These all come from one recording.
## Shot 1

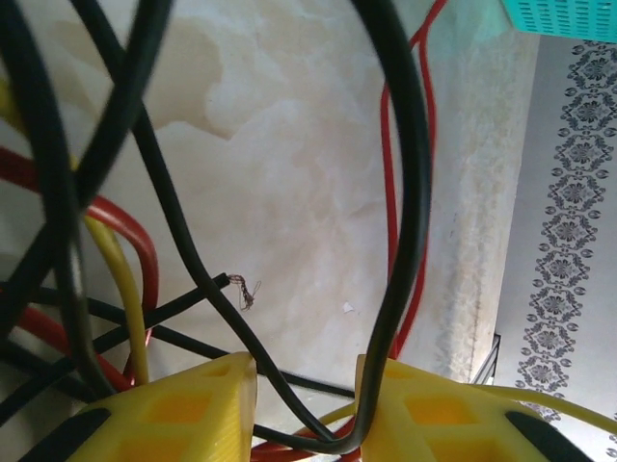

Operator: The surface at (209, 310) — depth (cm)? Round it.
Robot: approx. 11 cm
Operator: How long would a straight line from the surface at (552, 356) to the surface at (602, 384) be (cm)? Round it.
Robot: approx. 7 cm
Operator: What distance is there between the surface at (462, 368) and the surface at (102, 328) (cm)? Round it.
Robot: approx. 43 cm
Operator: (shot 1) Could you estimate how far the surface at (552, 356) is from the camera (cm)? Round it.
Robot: approx. 61 cm
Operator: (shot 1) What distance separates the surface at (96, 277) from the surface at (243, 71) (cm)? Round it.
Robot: approx. 7 cm
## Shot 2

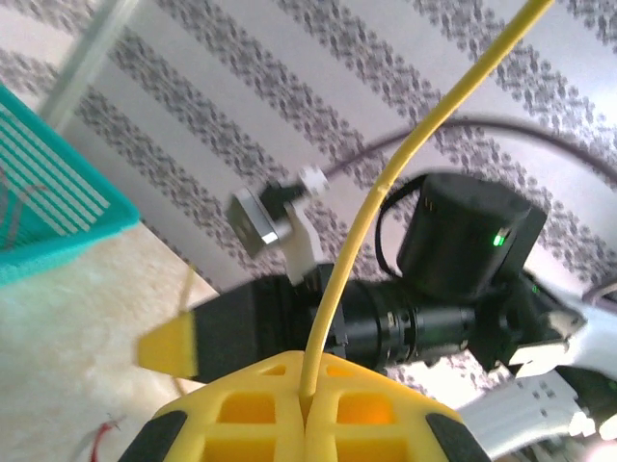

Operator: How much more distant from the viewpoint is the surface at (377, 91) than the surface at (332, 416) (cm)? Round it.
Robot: approx. 57 cm
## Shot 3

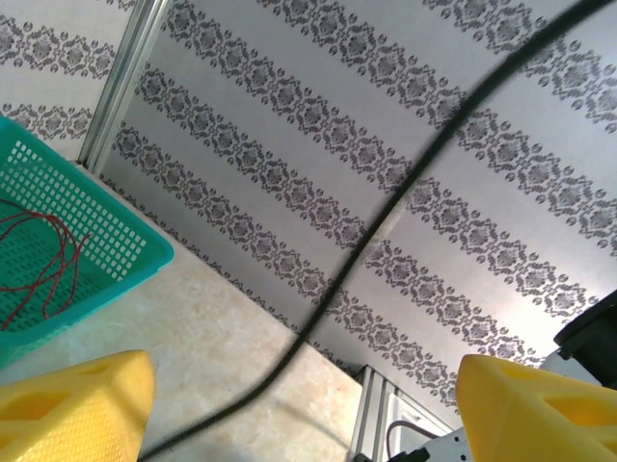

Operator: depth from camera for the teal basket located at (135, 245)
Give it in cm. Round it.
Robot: approx. 54 cm
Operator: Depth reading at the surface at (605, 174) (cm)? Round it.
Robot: approx. 57 cm
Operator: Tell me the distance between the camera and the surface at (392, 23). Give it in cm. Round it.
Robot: approx. 59 cm
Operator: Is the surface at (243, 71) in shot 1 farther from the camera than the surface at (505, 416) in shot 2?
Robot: no
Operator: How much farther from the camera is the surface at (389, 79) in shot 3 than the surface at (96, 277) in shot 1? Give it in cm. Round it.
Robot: 53 cm
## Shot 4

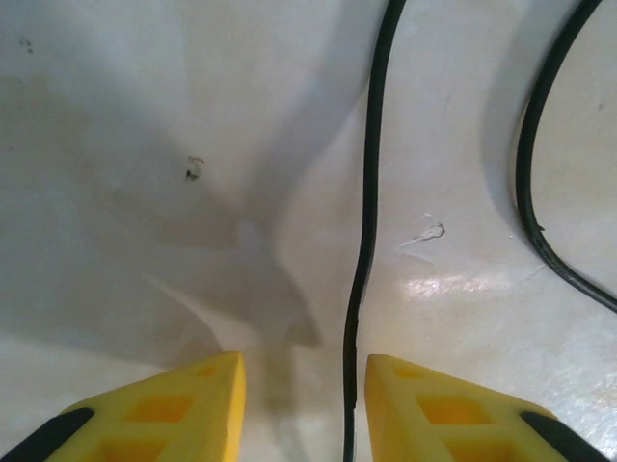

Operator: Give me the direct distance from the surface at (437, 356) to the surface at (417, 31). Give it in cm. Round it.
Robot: approx. 8 cm
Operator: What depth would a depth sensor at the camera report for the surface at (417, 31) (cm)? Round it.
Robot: approx. 8 cm
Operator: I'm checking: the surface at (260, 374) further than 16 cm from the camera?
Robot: no
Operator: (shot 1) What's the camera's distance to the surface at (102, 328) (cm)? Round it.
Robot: approx. 9 cm
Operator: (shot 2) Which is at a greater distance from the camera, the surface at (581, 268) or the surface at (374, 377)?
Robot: the surface at (581, 268)
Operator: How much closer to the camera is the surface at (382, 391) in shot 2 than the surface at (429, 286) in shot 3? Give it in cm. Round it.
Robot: 62 cm
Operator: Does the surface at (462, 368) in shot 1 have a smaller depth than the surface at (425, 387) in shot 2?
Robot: yes
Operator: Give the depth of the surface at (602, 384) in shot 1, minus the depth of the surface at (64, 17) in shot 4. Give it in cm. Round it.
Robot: 50 cm
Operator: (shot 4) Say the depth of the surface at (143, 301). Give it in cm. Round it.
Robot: approx. 9 cm
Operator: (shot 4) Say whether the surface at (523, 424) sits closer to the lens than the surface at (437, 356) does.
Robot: yes
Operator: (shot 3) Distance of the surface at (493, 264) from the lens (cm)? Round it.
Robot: approx. 65 cm
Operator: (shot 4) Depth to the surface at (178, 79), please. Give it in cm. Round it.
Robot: approx. 8 cm
